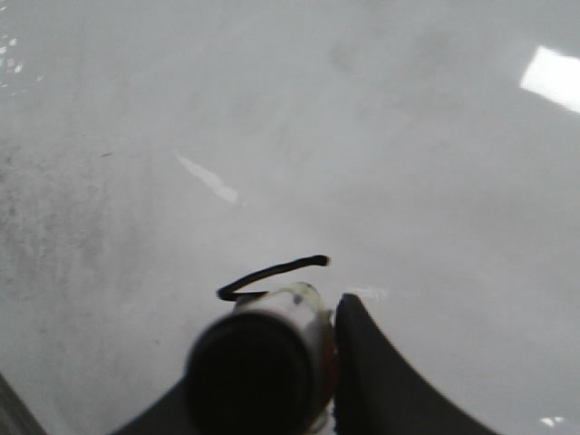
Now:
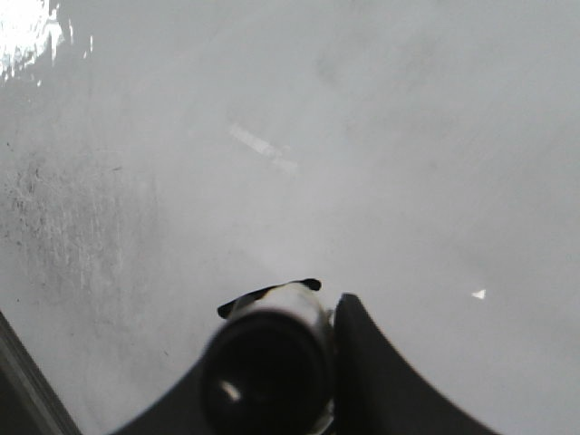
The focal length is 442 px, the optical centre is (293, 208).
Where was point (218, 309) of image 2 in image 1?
[219, 292]
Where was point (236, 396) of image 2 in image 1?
on the gripper
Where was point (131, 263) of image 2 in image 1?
[120, 250]
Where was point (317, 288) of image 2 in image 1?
[324, 264]
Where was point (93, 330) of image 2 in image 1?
[70, 324]
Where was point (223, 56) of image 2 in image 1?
[228, 46]
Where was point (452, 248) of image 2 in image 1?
[460, 220]
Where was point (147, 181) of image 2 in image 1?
[141, 166]
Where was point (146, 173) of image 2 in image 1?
[140, 158]
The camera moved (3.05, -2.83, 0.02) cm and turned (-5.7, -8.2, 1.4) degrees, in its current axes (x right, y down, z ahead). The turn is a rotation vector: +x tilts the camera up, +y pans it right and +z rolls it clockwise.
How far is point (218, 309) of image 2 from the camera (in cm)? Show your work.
Same point in image 1: (219, 292)
Lens distortion: small
With the camera's turn undone = (219, 292) rotated by (5.7, 8.2, -1.4) degrees = (285, 247)
Disparity in x = 285 - 218 = 67 px
Pixels from centre = 285 - 293 = -8 px
Depth = (focal length * move right - pixels from centre * move ahead) / disparity = (442 * 3.05 - (-8) * 0.02) / 67 = (1348.1 - (-0.16)) / 67 = 1348.26 / 67 = 20.1 cm
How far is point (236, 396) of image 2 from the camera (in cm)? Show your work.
Same point in image 1: it moves with the camera, so can't triangulate
Estimated depth ≈ 6.9 cm
